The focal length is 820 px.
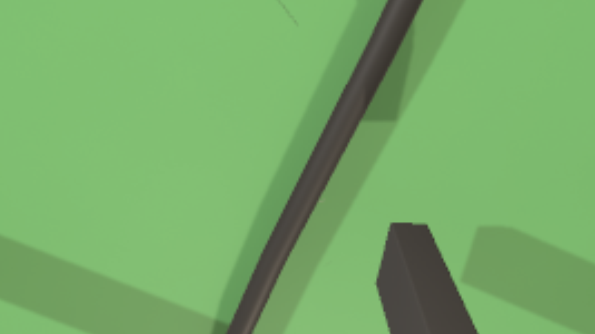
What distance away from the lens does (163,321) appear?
0.571 ft

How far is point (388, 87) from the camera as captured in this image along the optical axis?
0.147 m

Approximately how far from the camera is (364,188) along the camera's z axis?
15.9 centimetres

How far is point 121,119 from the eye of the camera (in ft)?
0.468

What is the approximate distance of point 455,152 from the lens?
0.516 ft
